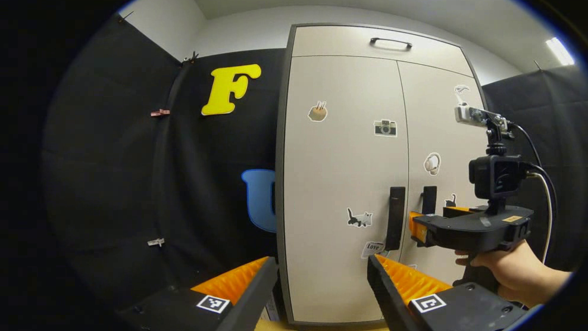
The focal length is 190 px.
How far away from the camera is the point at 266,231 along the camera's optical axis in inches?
31.44

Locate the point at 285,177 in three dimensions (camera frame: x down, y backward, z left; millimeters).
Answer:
(27, -386, 18)

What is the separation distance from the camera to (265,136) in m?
0.82

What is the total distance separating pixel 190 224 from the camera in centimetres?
81.8

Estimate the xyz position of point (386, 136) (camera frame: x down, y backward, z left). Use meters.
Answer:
(-0.070, -0.352, -0.187)

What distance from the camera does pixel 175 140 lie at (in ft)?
2.72

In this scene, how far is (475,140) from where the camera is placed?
30.4cm

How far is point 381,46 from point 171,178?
104.0cm

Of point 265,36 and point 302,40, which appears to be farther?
point 265,36

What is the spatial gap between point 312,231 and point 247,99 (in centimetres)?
74.6

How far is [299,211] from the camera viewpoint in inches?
14.91

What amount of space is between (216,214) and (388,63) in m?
0.92

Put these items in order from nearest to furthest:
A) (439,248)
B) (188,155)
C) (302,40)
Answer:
1. (439,248)
2. (302,40)
3. (188,155)

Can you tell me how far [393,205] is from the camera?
0.31m

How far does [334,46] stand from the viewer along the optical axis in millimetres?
385

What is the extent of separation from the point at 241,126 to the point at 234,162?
189 mm

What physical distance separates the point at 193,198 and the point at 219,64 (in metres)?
0.82

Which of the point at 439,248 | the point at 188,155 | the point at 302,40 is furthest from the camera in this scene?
the point at 188,155

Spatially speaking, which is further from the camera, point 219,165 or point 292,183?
point 219,165

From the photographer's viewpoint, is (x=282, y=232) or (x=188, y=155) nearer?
(x=282, y=232)

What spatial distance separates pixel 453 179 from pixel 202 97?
1097 mm

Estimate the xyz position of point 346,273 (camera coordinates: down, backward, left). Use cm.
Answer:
(28.0, -35.7, -11.2)

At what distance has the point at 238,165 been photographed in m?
0.83
